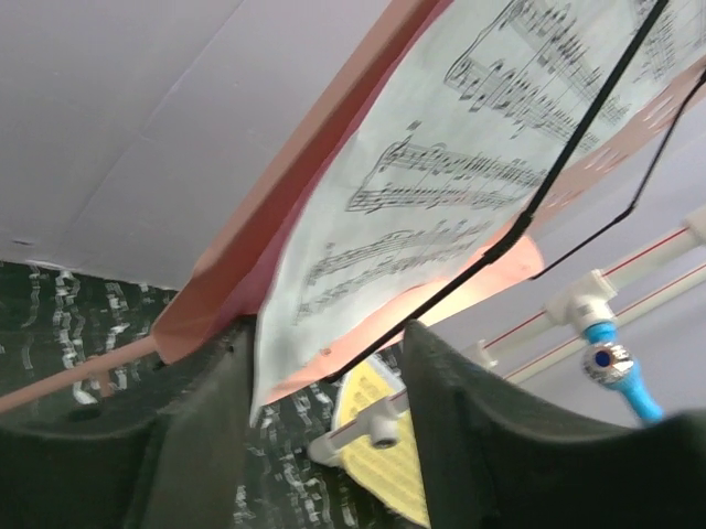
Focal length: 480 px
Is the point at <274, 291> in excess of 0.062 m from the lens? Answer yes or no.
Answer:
Yes
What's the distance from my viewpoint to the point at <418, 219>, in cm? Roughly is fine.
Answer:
18 cm
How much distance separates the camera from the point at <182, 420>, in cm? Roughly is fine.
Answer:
8 cm
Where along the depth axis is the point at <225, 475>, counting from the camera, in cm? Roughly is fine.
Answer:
11 cm
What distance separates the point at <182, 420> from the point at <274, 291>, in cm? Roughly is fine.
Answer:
5 cm
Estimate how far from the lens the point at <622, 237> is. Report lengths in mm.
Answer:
904 mm
